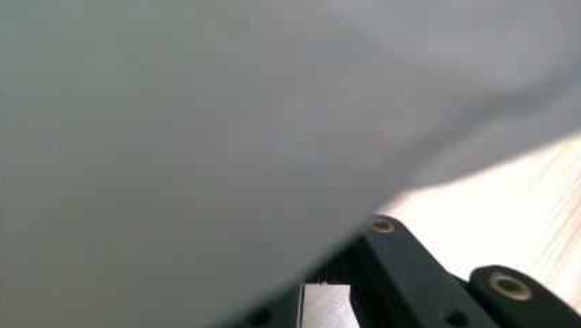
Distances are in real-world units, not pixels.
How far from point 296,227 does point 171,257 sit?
0.042 meters

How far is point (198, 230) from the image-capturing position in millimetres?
104

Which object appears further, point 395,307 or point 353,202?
point 353,202

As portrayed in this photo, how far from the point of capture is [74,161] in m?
0.116

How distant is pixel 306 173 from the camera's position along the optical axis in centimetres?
12.5

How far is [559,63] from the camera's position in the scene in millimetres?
206

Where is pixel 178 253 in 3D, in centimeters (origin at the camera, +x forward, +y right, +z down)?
(9.7, -3.6, 2.9)

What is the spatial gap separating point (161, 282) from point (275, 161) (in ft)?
0.203

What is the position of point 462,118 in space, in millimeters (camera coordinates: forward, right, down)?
(166, 95, -25)

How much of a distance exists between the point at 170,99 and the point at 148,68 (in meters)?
0.023

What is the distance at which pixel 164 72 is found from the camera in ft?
0.494

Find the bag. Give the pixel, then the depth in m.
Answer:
[203,136], 0.133 m

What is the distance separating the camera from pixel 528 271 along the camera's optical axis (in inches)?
4.95

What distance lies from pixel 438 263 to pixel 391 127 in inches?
4.07

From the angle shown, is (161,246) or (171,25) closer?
(161,246)

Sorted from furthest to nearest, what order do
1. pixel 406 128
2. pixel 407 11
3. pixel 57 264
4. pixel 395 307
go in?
pixel 407 11, pixel 406 128, pixel 57 264, pixel 395 307

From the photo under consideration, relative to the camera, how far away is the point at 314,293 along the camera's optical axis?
0.277 ft

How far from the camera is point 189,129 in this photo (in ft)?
0.440
